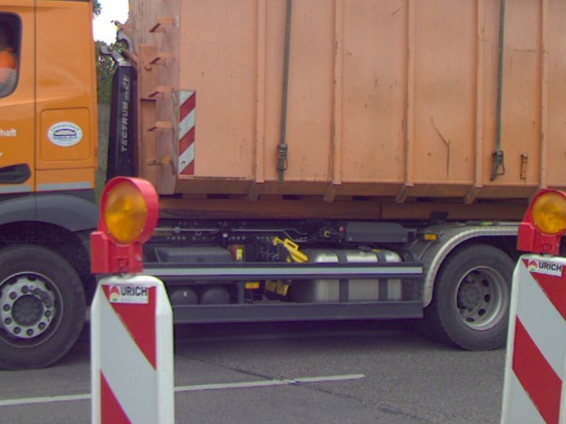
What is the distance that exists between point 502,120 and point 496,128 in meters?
0.10

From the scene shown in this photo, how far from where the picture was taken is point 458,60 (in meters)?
7.71

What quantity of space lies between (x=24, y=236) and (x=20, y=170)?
65 cm

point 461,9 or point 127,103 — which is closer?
point 127,103

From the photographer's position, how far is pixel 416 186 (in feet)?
25.9

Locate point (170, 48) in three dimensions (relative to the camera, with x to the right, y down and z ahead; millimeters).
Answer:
(-1110, -1558, 7613)

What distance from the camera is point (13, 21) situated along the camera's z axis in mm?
8072

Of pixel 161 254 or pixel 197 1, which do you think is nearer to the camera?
pixel 161 254

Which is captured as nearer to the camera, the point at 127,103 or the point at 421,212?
the point at 127,103

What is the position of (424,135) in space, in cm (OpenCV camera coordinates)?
(132, -70, 757)

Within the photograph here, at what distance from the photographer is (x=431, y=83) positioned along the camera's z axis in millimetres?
7586

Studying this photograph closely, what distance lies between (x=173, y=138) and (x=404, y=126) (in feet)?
7.88

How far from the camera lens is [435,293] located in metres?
7.59

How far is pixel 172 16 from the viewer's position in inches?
332

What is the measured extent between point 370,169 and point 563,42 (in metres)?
2.50

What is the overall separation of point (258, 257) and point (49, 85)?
229 cm

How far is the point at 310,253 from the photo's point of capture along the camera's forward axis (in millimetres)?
7090

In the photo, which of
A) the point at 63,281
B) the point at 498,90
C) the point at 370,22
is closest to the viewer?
the point at 63,281

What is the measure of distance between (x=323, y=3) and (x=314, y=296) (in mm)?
4248

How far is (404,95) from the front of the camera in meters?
7.48

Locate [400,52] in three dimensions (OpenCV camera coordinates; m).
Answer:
(1.09, -1.44, 7.45)

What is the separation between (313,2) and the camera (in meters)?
7.10

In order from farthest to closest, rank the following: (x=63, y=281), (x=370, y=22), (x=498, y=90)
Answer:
(x=498, y=90), (x=370, y=22), (x=63, y=281)
